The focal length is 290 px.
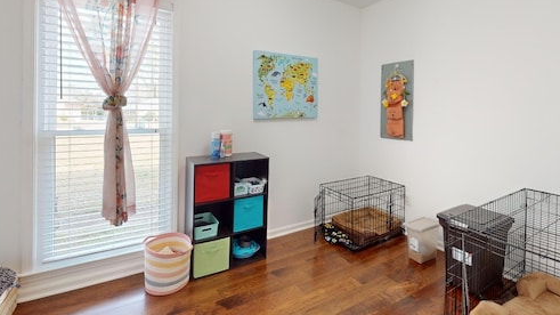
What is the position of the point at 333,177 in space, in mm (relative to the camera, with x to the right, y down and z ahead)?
(619, 222, 3334)

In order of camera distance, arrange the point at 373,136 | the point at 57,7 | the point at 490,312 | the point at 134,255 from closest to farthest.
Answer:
the point at 490,312
the point at 57,7
the point at 134,255
the point at 373,136

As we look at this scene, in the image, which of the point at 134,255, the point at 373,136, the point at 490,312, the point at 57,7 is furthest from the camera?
the point at 373,136

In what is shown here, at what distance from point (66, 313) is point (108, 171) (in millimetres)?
878

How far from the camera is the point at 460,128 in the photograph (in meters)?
2.48

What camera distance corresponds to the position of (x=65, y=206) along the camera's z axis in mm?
2039

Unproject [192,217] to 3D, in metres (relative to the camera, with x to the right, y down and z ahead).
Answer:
(-0.66, 0.45, 2.24)

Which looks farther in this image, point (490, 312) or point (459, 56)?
point (459, 56)

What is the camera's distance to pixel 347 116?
11.0 ft

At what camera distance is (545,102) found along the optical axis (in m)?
1.95

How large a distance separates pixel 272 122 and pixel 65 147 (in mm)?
1621

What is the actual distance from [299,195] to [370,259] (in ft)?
3.07

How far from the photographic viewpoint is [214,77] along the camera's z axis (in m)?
2.46

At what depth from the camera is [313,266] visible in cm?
241

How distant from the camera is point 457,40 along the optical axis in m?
2.42

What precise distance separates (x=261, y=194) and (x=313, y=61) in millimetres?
1492

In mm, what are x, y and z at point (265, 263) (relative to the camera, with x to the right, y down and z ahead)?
(-118, 869, 2457)

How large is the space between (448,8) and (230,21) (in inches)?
74.9

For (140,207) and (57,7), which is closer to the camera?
(57,7)

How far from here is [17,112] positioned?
1.84m

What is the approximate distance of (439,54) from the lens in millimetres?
2564

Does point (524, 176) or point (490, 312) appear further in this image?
point (524, 176)

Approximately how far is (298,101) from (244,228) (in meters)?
1.35
